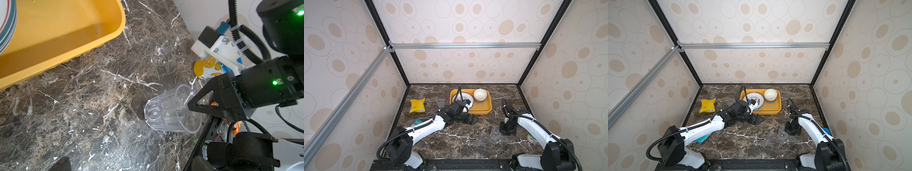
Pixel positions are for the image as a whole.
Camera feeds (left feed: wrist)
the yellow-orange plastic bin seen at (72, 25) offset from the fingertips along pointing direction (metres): 0.226
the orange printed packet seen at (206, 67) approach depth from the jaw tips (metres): 0.345
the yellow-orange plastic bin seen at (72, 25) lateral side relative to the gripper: left
